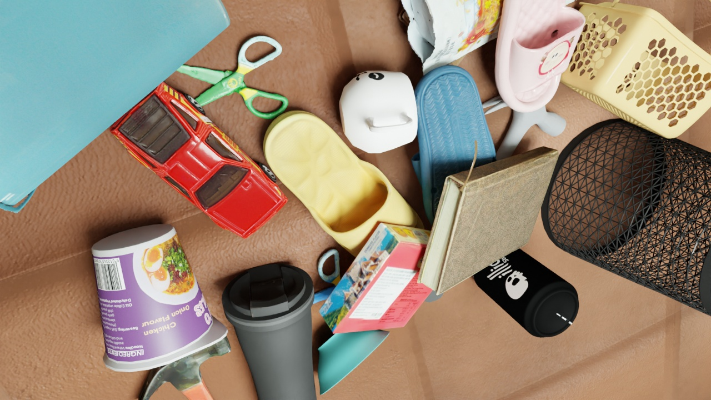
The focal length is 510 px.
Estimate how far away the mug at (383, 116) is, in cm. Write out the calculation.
Edges: (378, 70), (378, 153)
True size across the view ≈ 8.9 cm
Size in pixels = 153 - 70 = 83 px
Distance = focal length × true size / size in pixels = 510 × 8.9 / 83 = 54.7 cm
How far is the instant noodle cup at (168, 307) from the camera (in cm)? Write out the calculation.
Edges: (120, 232), (172, 362)
True size across the view ≈ 15.0 cm
Size in pixels = √((172 - 120)² + (362 - 232)²) = 140 px
Distance = focal length × true size / size in pixels = 510 × 15.0 / 140 = 54.6 cm
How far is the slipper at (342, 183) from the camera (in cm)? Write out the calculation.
Edges: (267, 129), (421, 227)
True size across the view ≈ 21.7 cm
Size in pixels = √((421 - 267)² + (227 - 129)²) = 183 px
Distance = focal length × true size / size in pixels = 510 × 21.7 / 183 = 60.5 cm
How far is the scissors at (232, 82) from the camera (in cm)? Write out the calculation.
Edges: (177, 69), (287, 104)
True size across the view ≈ 12.3 cm
Size in pixels = √((287 - 177)² + (104 - 69)²) = 115 px
Distance = focal length × true size / size in pixels = 510 × 12.3 / 115 = 54.5 cm
